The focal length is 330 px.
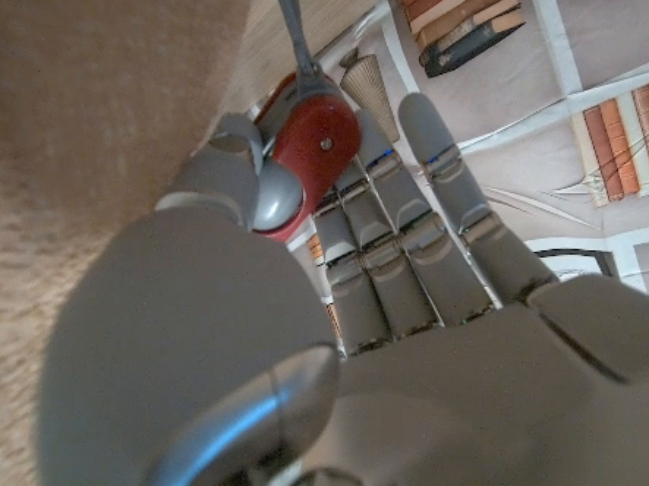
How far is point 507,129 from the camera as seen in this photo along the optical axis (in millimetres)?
377

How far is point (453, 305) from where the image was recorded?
95 millimetres

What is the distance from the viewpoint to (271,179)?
0.403ft

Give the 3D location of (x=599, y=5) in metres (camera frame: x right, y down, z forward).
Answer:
(0.269, -0.214, 0.282)

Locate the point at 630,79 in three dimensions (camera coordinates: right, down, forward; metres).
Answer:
(0.305, -0.150, 0.284)

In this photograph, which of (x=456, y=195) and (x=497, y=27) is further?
(x=497, y=27)

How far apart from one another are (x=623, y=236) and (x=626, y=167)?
7.5cm

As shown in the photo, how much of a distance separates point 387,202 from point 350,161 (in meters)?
0.022

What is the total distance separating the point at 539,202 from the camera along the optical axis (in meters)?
0.386

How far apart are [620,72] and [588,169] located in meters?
0.092

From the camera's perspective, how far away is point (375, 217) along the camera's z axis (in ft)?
0.399

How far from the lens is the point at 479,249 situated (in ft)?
0.342

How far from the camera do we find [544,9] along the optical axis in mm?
314

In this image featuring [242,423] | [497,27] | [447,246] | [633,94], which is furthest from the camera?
[497,27]

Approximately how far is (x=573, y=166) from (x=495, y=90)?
0.124 m

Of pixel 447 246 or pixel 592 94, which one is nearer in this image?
pixel 447 246

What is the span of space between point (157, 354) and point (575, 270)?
0.495m

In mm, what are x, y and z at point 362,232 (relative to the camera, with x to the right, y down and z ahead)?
(15, -4, 123)

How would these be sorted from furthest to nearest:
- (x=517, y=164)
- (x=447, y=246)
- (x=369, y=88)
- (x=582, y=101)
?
(x=369, y=88) → (x=517, y=164) → (x=582, y=101) → (x=447, y=246)

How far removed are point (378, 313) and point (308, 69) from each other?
0.277ft

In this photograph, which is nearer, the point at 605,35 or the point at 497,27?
the point at 605,35

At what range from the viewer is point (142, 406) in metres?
0.046

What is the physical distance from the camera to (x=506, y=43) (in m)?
0.347
